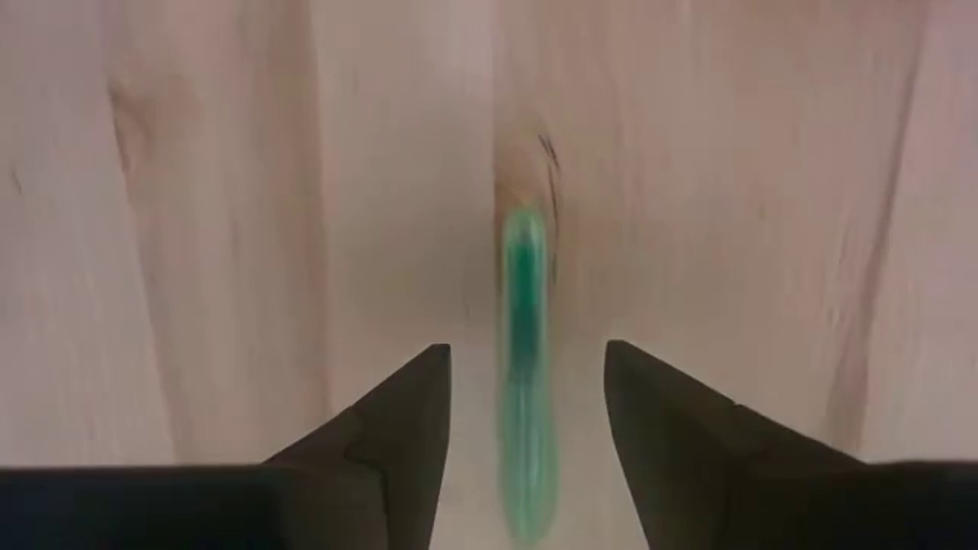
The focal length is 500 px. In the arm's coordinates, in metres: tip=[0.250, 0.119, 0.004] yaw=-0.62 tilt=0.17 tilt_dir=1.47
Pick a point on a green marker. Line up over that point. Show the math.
Green marker: pixel (524, 298)
Where the gripper would land: (532, 338)
Offset right in the image ≈ -0.002 m
Offset up in the image ≈ 0.010 m
Image right, in the arm's axes = (cos(yaw), sin(yaw)) = (cos(-0.62), sin(-0.62)) = (0.814, -0.581)
Image up, in the arm's axes = (-sin(yaw), cos(yaw)) = (0.581, 0.814)
Move = offset right × image right + offset up × image up = -0.002 × (0.814, -0.581) + 0.010 × (0.581, 0.814) = (0.004, 0.009) m
Goal = tip + move = (0.250, 0.119) + (0.004, 0.009) = (0.254, 0.128) m
Distance to move = √(0.004² + 0.009²) = 0.010 m
Lined up before moving (within 0.02 m)? 0.010 < 0.02, so yes
